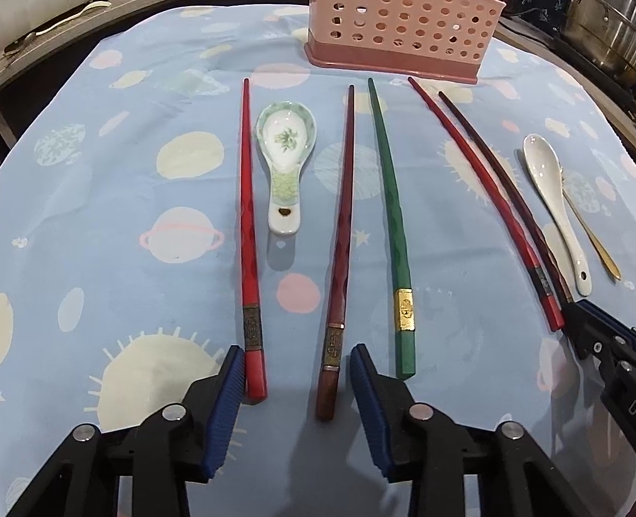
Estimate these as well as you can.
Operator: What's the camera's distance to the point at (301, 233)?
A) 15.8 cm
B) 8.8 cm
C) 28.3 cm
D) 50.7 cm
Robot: A)
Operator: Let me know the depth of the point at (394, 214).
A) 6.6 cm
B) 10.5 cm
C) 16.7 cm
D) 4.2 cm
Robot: C)
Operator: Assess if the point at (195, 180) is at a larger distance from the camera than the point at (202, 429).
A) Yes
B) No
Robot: A)
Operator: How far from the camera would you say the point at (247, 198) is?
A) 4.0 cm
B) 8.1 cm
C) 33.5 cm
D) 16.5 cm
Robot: D)
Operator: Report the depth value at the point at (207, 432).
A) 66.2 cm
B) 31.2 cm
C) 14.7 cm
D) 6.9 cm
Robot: D)
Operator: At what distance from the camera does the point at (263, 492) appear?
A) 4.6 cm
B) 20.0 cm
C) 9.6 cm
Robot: C)
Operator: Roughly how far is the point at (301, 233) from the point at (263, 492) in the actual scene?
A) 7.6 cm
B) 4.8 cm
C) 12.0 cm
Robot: C)
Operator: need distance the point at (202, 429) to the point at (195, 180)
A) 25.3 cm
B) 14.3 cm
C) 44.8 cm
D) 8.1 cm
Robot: B)
